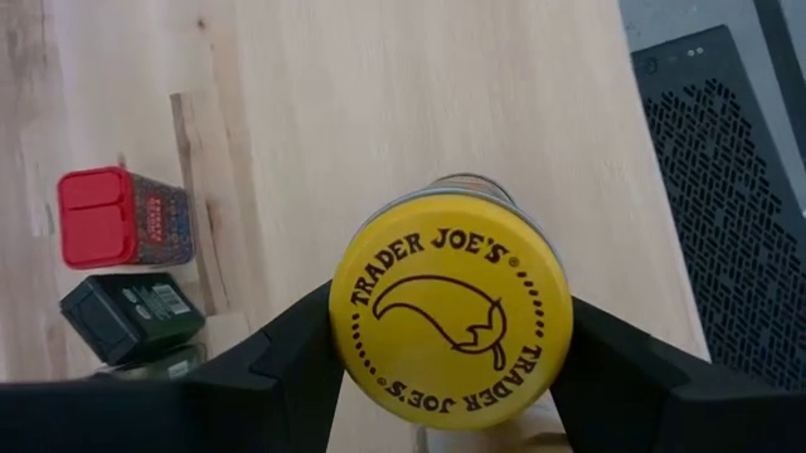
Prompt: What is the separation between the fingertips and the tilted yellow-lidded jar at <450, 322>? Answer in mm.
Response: around 31 millimetres

